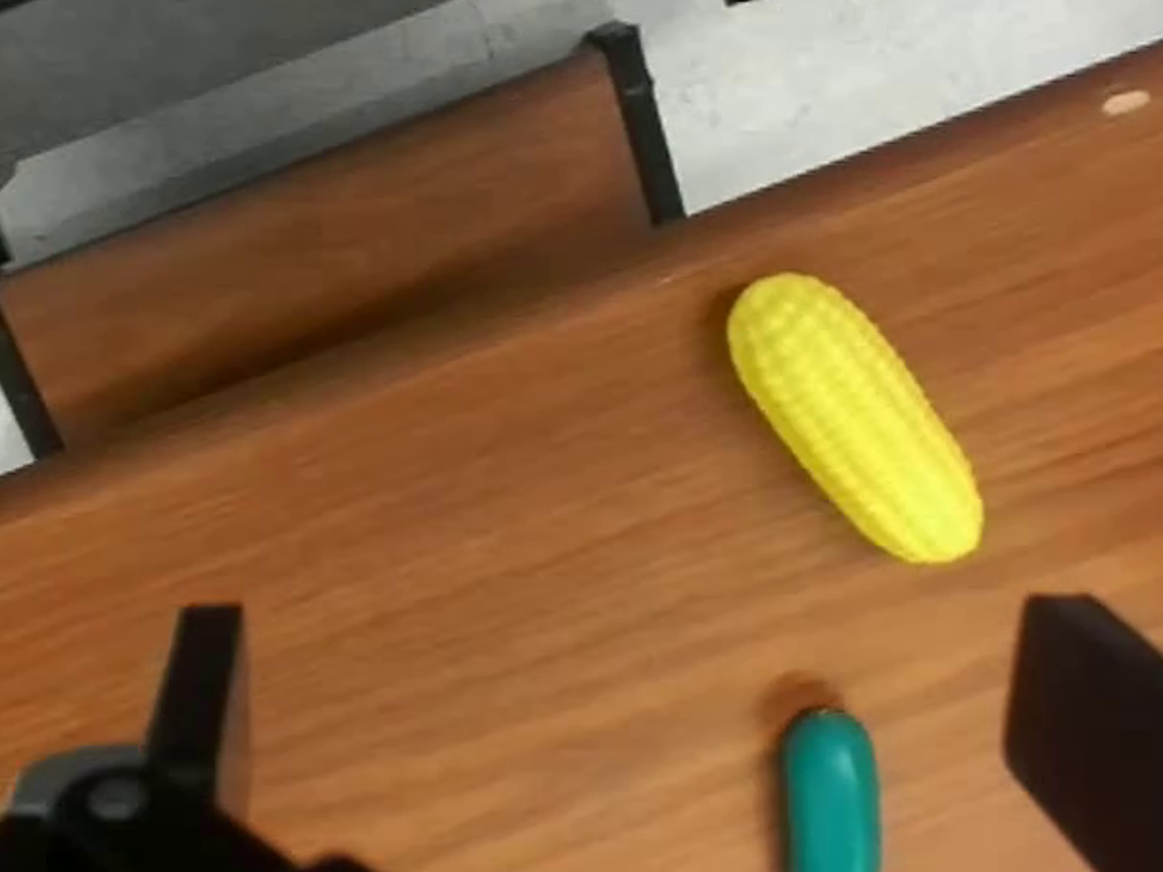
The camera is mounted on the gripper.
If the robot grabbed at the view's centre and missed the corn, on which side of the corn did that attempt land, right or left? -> Left
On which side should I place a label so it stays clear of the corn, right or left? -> Left
